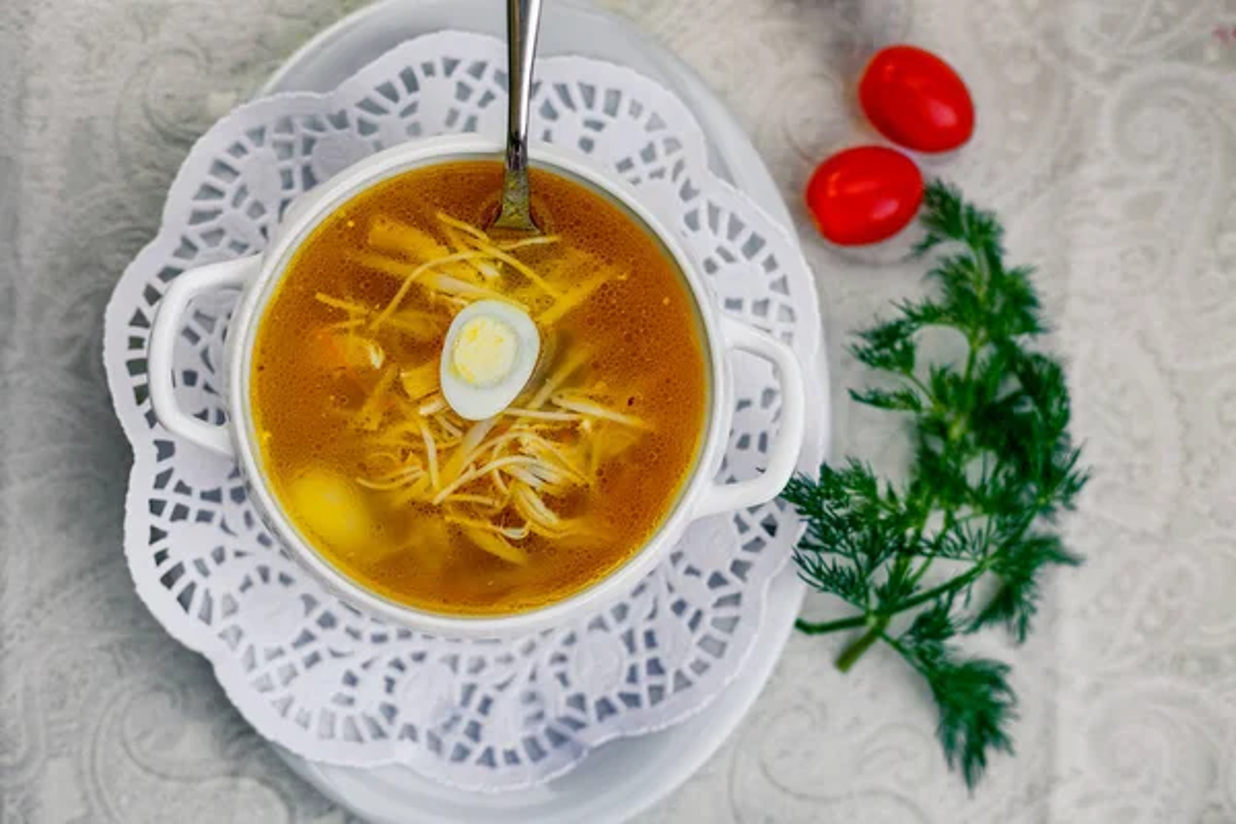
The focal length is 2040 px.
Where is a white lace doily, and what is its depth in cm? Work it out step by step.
Pixel: (340, 645)
Edges: (445, 781), (452, 33)
Size in the image = sqrt((452 - 445)**2 + (781 - 33)**2) = 748 px
True size ~ 20.2 cm
Depth = focal length * true size / size in the image = 2040 * 20.2 / 748 = 55.1 cm
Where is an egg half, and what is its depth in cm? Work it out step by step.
Pixel: (487, 359)
Edges: (464, 417), (509, 303)
Size in the image = sqrt((509 - 464)**2 + (417 - 303)**2) = 123 px
True size ~ 3.0 cm
Depth = focal length * true size / size in the image = 2040 * 3.0 / 123 = 49.8 cm
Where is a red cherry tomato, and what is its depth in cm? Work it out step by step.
Pixel: (917, 99)
Edges: (868, 64), (969, 139)
Size in the image = sqrt((969 - 868)**2 + (139 - 64)**2) = 126 px
True size ~ 3.7 cm
Depth = focal length * true size / size in the image = 2040 * 3.7 / 126 = 59.9 cm
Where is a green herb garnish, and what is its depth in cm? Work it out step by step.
Pixel: (952, 485)
Edges: (948, 761), (973, 209)
Size in the image = sqrt((973 - 948)**2 + (761 - 209)**2) = 553 px
True size ~ 16.4 cm
Depth = focal length * true size / size in the image = 2040 * 16.4 / 553 = 60.5 cm
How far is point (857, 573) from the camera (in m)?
0.58
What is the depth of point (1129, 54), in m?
0.63
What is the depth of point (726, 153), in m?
0.56
